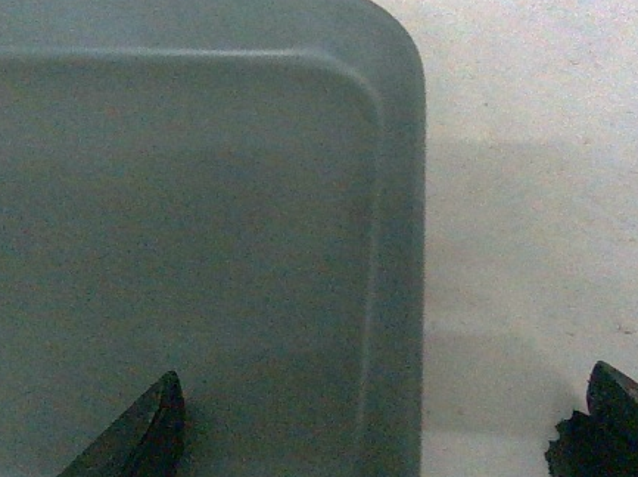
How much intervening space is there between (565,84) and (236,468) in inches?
4.61

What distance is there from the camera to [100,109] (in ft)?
0.480

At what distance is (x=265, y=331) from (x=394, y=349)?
0.024 meters

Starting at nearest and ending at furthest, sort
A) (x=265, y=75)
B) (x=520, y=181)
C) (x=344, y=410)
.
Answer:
(x=344, y=410) < (x=520, y=181) < (x=265, y=75)

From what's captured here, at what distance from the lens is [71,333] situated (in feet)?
0.372

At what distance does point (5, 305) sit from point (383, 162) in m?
0.084

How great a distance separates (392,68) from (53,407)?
102 mm

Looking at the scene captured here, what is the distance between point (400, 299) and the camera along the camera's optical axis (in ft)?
0.359

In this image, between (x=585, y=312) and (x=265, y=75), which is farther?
(x=265, y=75)

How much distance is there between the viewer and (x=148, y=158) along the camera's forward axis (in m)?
0.136

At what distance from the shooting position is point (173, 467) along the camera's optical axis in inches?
3.33

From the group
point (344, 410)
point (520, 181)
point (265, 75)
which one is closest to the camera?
point (344, 410)

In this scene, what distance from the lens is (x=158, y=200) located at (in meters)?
0.129

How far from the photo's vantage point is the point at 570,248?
0.384ft

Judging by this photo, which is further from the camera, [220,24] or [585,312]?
[220,24]

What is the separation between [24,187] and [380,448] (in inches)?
3.88

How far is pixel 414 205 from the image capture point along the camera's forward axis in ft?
0.393

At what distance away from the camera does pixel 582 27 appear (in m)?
0.153

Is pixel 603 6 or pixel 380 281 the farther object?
pixel 603 6

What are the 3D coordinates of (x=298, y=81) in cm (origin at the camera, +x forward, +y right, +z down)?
(14.5, -0.5, -3.9)

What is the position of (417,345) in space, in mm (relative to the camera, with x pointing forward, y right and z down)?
(102, 17, 19)

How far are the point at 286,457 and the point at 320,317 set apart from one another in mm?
27

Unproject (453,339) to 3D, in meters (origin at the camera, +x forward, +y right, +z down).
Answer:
(0.108, 0.025, 0.019)
